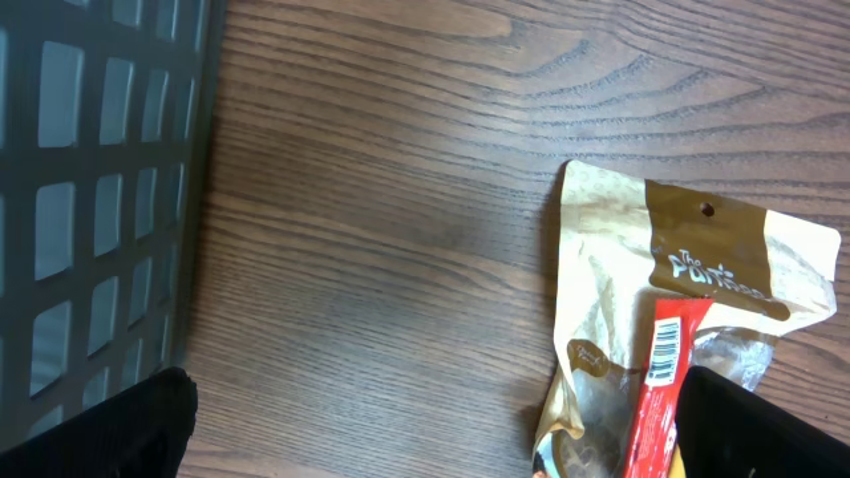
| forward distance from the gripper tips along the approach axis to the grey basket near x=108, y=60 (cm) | 6.8 |
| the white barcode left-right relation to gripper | right |
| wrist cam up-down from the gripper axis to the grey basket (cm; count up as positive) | +6.5 |
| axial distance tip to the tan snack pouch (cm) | 12.3 |
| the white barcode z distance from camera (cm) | 19.8 |
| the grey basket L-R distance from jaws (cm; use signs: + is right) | -9.5 |
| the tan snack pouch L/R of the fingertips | right |
